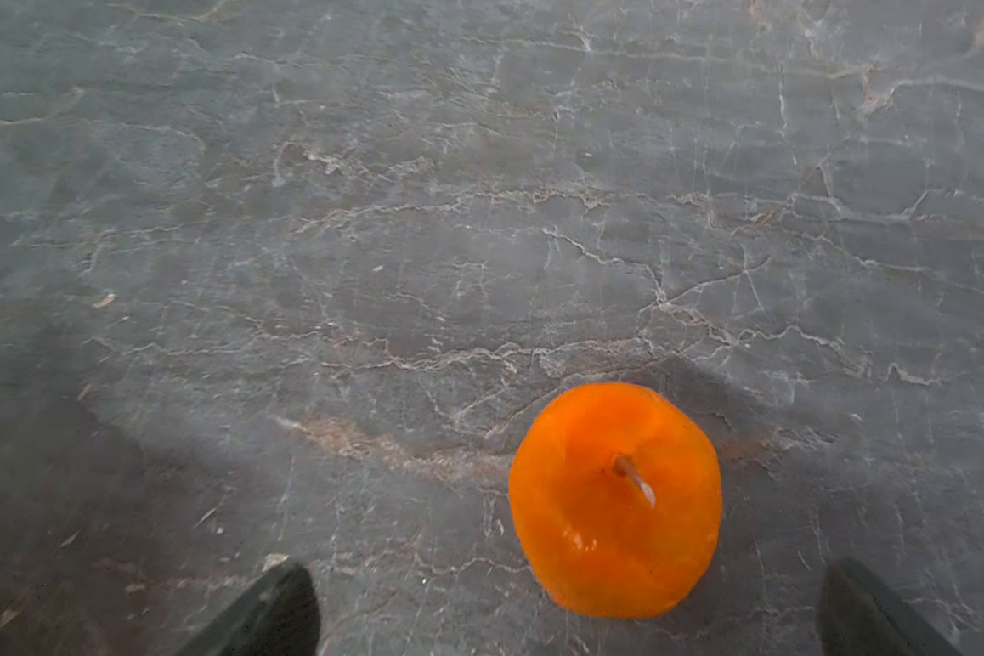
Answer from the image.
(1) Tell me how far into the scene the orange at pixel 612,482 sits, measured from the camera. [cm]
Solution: 14.6cm from the camera.
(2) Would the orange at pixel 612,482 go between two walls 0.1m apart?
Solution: yes
